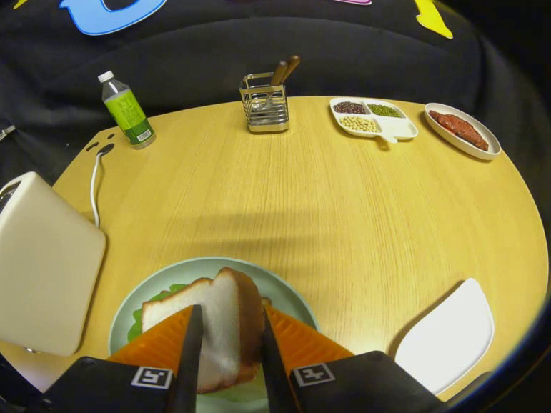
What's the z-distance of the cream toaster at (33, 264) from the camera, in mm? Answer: approx. 120mm
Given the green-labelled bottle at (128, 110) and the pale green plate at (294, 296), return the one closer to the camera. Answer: the pale green plate
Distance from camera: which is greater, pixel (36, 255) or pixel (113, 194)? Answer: pixel (113, 194)
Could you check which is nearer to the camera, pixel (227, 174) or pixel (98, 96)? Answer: pixel (227, 174)
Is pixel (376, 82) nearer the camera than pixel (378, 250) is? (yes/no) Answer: no
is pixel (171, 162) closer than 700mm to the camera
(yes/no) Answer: yes
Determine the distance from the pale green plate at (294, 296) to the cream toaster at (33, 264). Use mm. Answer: approx. 248mm
